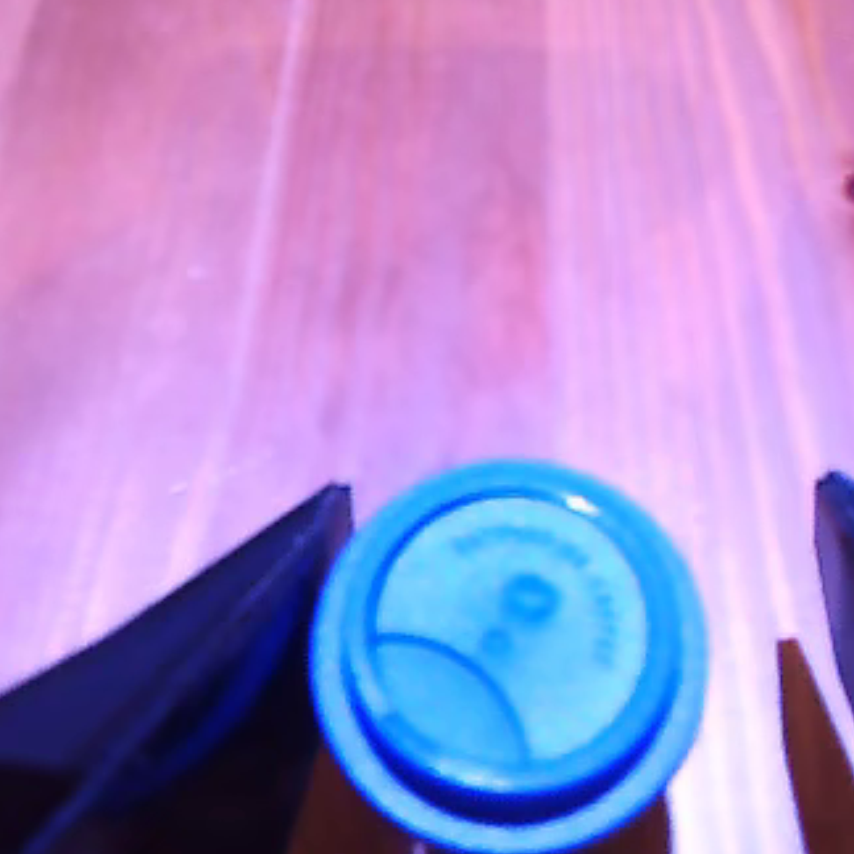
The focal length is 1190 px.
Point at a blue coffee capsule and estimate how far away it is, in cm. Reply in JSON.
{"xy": [512, 654], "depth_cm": 9.9}
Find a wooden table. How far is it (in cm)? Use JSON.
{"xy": [341, 85], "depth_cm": 20.8}
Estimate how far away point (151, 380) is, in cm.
16.9
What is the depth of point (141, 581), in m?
0.15
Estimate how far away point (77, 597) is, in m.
0.15
